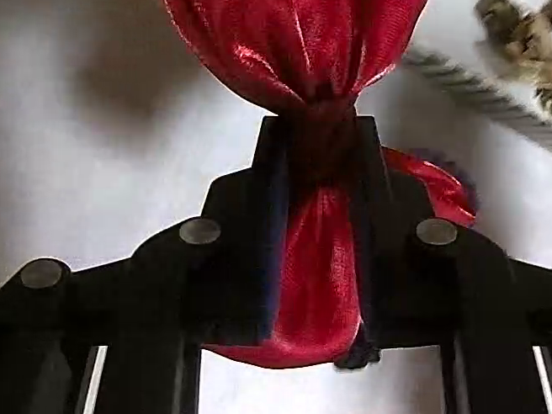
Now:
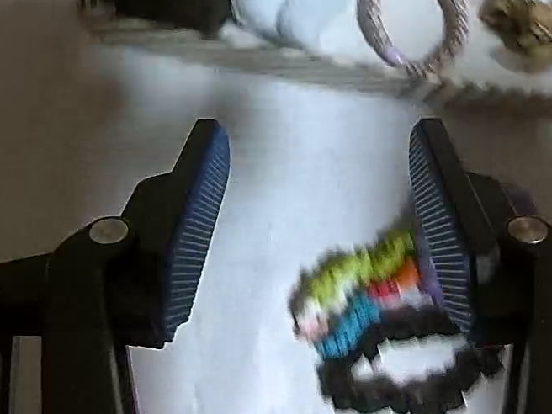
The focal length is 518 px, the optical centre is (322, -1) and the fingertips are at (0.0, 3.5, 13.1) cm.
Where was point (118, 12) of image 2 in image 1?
out of view
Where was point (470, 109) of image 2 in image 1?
[442, 86]
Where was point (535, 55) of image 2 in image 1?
[516, 65]
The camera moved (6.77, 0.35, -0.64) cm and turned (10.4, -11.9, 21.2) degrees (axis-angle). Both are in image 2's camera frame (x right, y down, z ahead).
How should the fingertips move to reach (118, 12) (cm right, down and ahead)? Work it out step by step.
Same point in image 1: out of view, so can't triangulate
Depth by eye ≈ 20.2 cm
Right of the camera ≈ -8.4 cm
Down from the camera ≈ 0.5 cm
From the fingertips = (right, down, depth) - fingertips = (-8.4, 0.5, 20.2) - (0.0, 3.5, 13.1) = (-8.4, -3.0, 7.1) cm
If I closed now, would that point be between the fingertips? no
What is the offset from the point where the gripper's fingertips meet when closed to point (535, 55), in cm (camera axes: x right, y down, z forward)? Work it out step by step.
Same point in image 1: (516, 65)
Lens distortion: noticeable, but triangulation still works here
Corrected for the turn = (516, 65) rotated by (-10.4, 11.9, -21.2) degrees = (689, 66)
Shift in x = 689 - 535 = 154 px
Pixels from centre = 689 - 322 = 367 px
Depth = (focal length * move right - pixels from centre * move ahead) / shift = (518 * 6.77 - 367 * (-0.64)) / 154 = (3506.86 - (-234.88)) / 154 = 3741.74 / 154 = 24.3 cm
Right of the camera ≈ 10.7 cm
Down from the camera ≈ 2.8 cm
From the fingertips = (right, down, depth) - fingertips = (10.7, 2.8, 24.3) - (0.0, 3.5, 13.1) = (10.7, -0.7, 11.2) cm
If I closed now, would that point be between the fingertips? no
